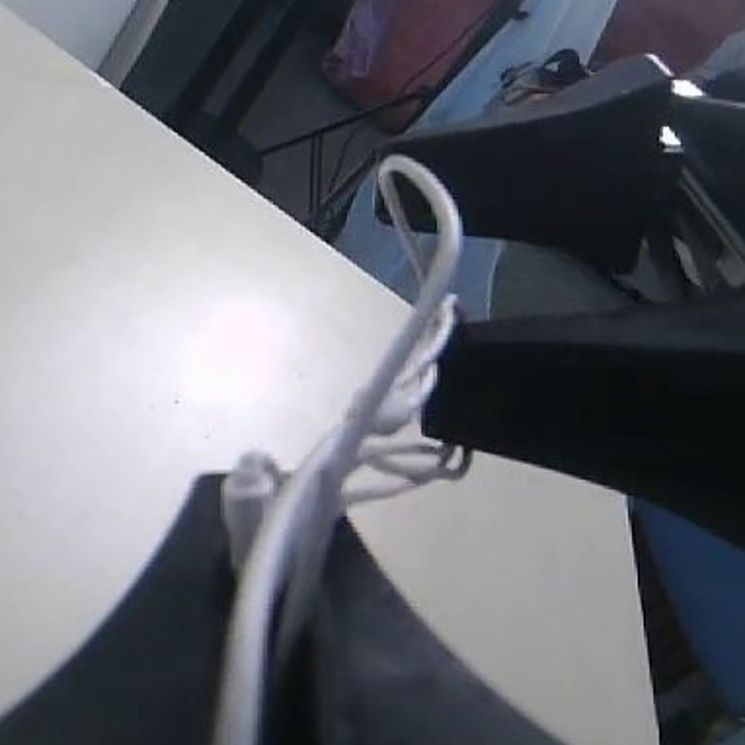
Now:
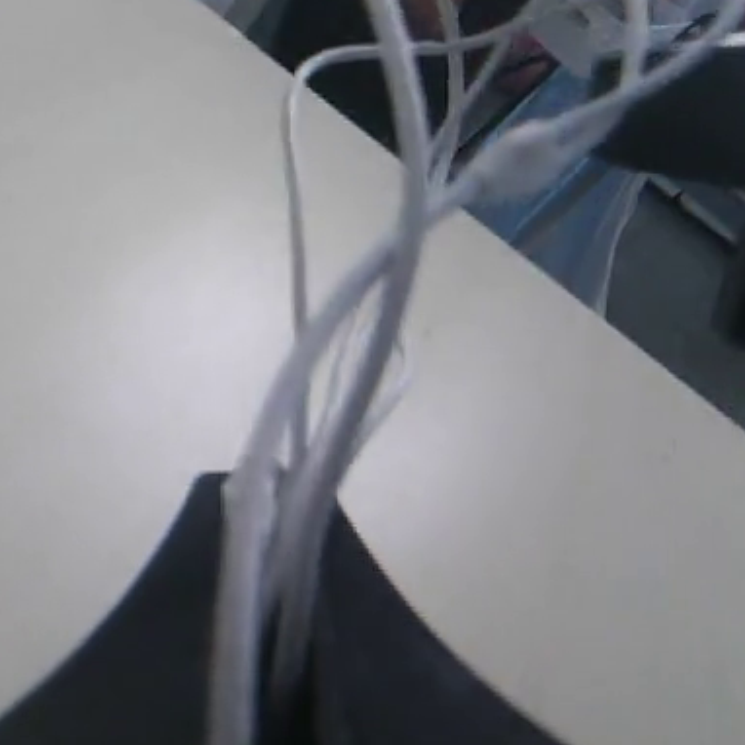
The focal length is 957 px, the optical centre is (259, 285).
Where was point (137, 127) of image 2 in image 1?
[3, 180]
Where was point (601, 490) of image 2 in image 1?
[476, 518]
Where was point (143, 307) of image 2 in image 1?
[10, 362]
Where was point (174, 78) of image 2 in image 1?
[42, 130]
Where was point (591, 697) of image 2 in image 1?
hidden
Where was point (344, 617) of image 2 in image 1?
on the gripper
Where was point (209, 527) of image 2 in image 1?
on the gripper
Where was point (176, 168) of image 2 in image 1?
[45, 220]
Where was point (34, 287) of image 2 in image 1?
out of view
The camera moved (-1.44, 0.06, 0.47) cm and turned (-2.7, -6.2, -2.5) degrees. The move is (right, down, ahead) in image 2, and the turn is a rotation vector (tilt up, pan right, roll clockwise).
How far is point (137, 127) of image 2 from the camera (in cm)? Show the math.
In image 1: (3, 180)
Lens distortion: small
With the camera's turn undone = (3, 180) rotated by (2.7, 6.2, 2.5) degrees = (116, 128)
Parallax in x = 116 − 137 = -21 px
Pixels from centre = 116 − 259 = -143 px
Depth = (focal length × move right − pixels from centre × move ahead) / parallax = (957 × (-1.44) − (-143) × 0.47) / (-21) = (-1378.08 − (-67.21)) / (-21) = -1310.87 / (-21) = 62.4 cm
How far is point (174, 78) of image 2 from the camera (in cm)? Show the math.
In image 1: (42, 130)
Lens distortion: small
With the camera's turn undone = (42, 130) rotated by (2.7, 6.2, 2.5) degrees = (155, 80)
Parallax in x = 155 − 174 = -19 px
Pixels from centre = 155 − 259 = -104 px
Depth = (focal length × move right − pixels from centre × move ahead) / parallax = (957 × (-1.44) − (-104) × 0.47) / (-19) = (-1378.08 − (-48.88)) / (-19) = -1329.2 / (-19) = 70.0 cm
